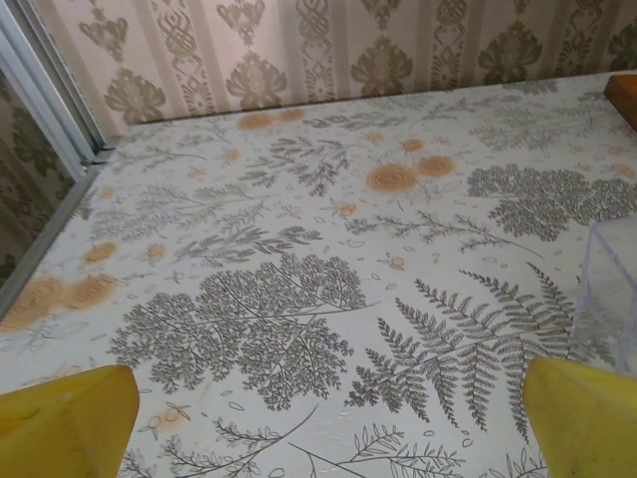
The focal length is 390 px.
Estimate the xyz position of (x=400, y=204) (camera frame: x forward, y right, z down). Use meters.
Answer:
(0.300, 0.061, -0.027)

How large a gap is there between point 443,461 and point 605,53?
1.562ft

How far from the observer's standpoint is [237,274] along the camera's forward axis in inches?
10.43

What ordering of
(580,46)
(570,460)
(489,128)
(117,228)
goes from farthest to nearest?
(580,46) > (489,128) > (117,228) > (570,460)

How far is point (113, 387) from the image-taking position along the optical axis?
0.09 m

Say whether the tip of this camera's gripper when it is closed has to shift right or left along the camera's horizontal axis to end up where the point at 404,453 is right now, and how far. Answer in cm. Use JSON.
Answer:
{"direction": "right", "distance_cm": 3.6}

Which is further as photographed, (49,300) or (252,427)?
(49,300)

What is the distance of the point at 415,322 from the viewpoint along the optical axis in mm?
223

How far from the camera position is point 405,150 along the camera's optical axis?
0.35 meters

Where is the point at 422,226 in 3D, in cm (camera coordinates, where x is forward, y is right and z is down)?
(27.9, 7.2, -0.9)

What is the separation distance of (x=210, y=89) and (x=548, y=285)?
1.272 feet

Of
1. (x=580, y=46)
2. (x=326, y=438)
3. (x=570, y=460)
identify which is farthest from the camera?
(x=580, y=46)

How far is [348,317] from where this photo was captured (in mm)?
230

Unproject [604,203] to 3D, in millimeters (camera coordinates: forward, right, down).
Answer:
(277, 204, -26)

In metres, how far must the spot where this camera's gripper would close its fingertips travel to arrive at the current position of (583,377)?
0.05

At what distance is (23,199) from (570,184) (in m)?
0.49

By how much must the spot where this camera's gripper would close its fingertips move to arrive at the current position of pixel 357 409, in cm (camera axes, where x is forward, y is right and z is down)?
(9.7, 1.6, 4.9)

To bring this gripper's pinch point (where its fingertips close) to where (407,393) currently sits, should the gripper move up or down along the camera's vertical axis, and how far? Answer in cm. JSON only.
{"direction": "down", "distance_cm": 4.3}

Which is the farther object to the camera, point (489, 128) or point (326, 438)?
point (489, 128)

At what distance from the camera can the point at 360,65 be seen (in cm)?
42.7

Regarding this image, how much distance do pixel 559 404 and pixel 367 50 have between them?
0.41 m

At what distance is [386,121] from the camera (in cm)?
39.4

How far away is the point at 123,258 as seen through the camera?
0.29m

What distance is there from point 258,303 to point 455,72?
35.4 cm

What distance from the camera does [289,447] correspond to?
181 mm

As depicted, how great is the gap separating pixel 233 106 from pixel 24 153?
0.22 m
